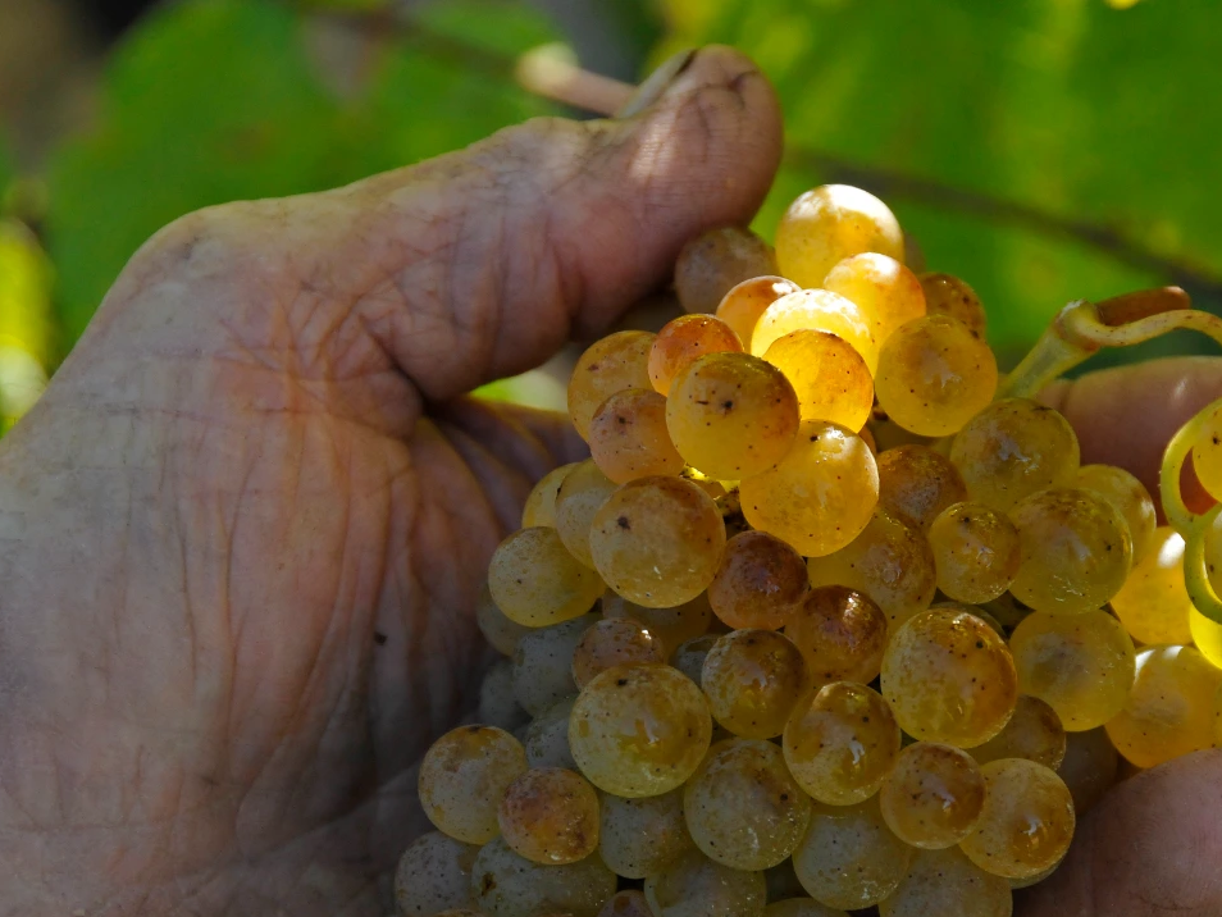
### So how far is the yellow grape at (x=949, y=678) from the translucent grape at (x=536, y=886)?
1.7 inches

### I want to know how far the yellow grape at (x=949, y=678) is from the camera.
6.3 inches

### Depth to the translucent grape at (x=536, y=886), please.
6.7 inches

### Quick one: depth of the spot at pixel (x=858, y=552)?
6.7 inches

### How far does the spot at pixel (x=620, y=715) lie from the point of view of this shot?
6.3 inches

### Tell me how far into the scene the spot at pixel (x=725, y=849) sits, measured from the camera.
6.4 inches

### For this image, determine the depth of the spot at pixel (x=1139, y=860).
7.0 inches

